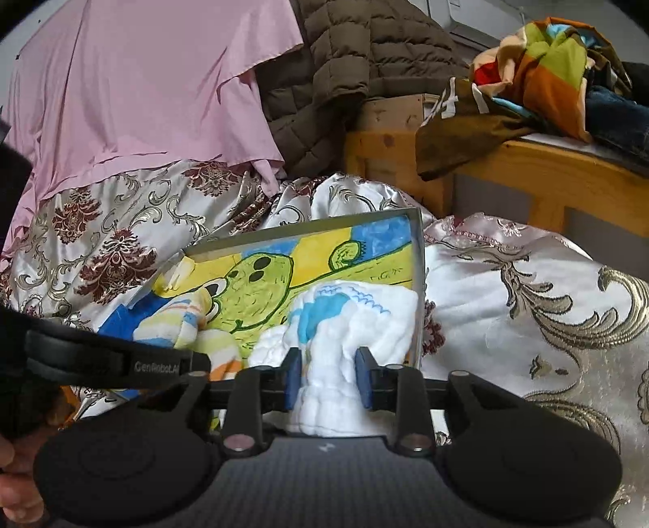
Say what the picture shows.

My black gripper is at a folded white cloth with blue markings, which lies with a striped cloth against a framed, brightly coloured picture of a green cartoon figure on patterned fabric.

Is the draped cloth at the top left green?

No, it is pink.

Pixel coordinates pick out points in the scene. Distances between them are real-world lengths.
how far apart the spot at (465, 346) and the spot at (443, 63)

0.718 metres

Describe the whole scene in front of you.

A brightly painted picture with a grey frame lies on silvery fabric with floral and scroll patterns, with a white cloth and a striped cloth on it. Behind it are a draped pink cloth, a dark quilted item, and colourful fabrics piled on a wooden rail. The dark jaws of my gripper reach in from the bottom, and someone's fingers show at the left edge.

